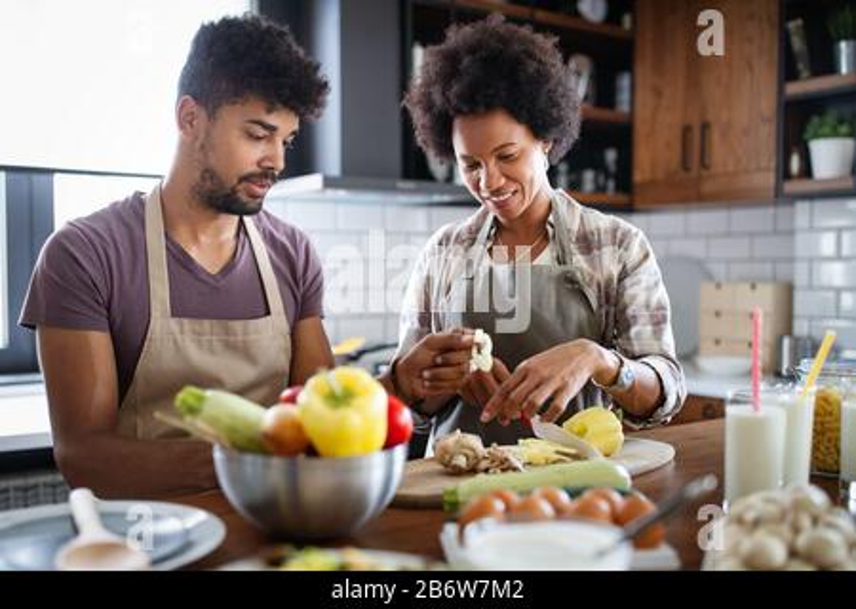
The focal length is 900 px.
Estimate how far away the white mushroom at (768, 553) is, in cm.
93.5
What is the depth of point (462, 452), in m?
1.486
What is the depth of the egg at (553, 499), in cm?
104.5
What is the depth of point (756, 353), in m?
1.204
